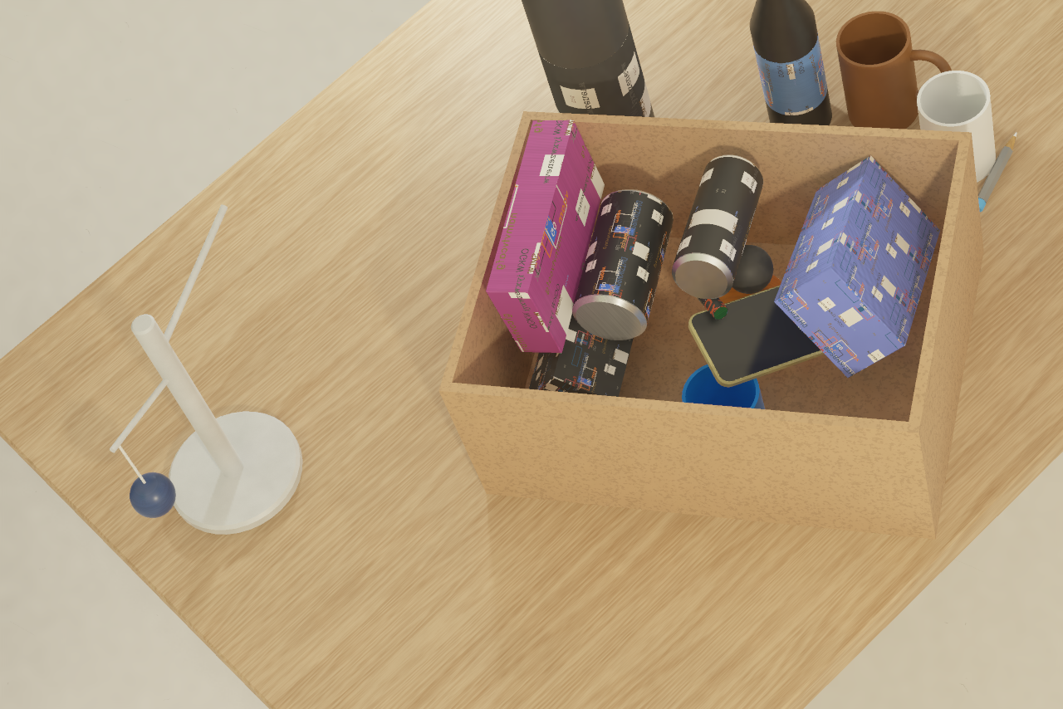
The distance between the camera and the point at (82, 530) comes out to three hundred fifteen centimetres.
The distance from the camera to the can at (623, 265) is one hundred ninety-nine centimetres.
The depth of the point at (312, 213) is two hundred thirty centimetres.
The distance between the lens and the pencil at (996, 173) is two hundred thirteen centimetres.
